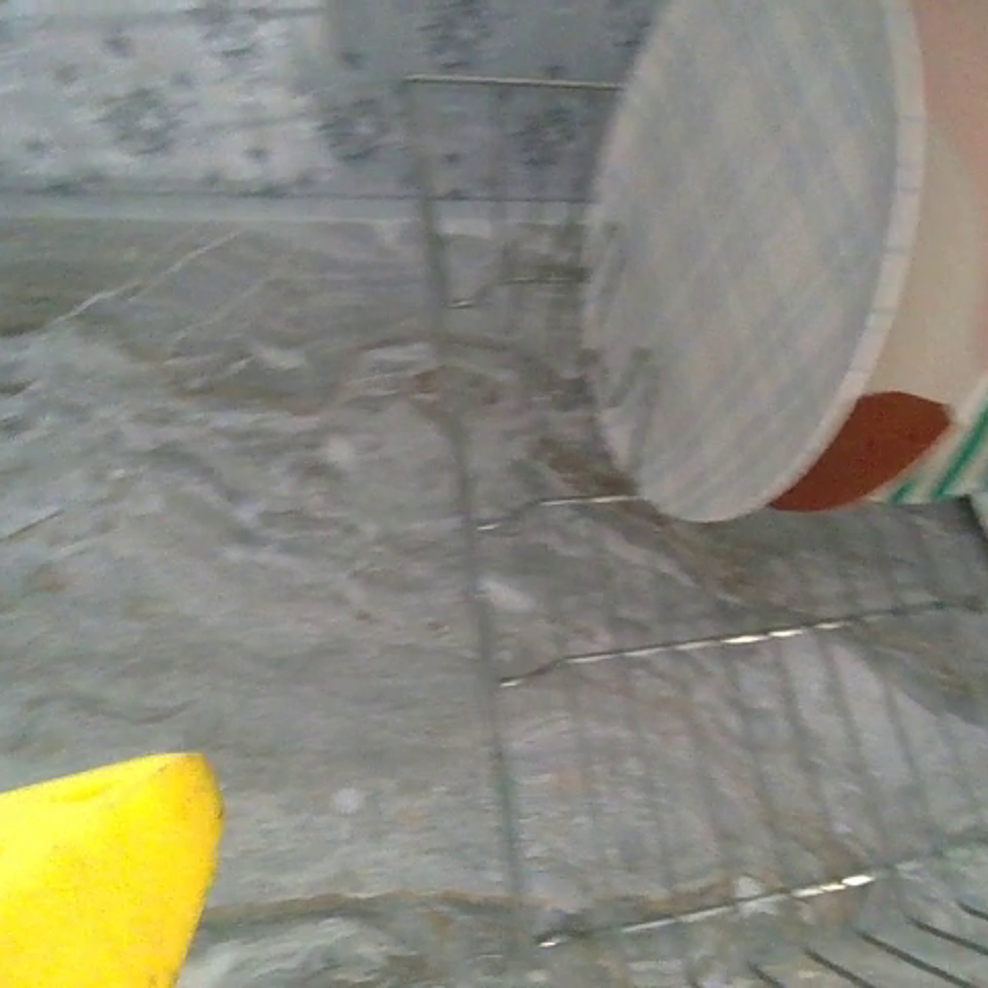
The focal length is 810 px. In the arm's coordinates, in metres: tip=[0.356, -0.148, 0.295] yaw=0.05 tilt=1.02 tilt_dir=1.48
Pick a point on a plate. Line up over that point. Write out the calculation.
Plate: at (754, 225)
Where the gripper would land: (470, 937)
Offset right in the picture ≈ 0.082 m
Offset up in the picture ≈ 0.252 m
Picture right, in the arm's axes = (cos(yaw), sin(yaw)) = (cos(0.05), sin(0.05)) = (0.999, 0.050)
Picture up, in the arm's axes = (-sin(yaw), cos(yaw)) = (-0.050, 0.999)
Move = offset right × picture right + offset up × picture up = 0.082 × (0.999, 0.050) + 0.252 × (-0.050, 0.999) = (0.069, 0.256) m
New position = tip + move = (0.356, -0.148) + (0.069, 0.256) = (0.425, 0.108) m
Length of the move = √(0.069² + 0.256²) = 0.265 m
Lined up before the move (within 0.02 m)? 0.265 ≥ 0.02, so no
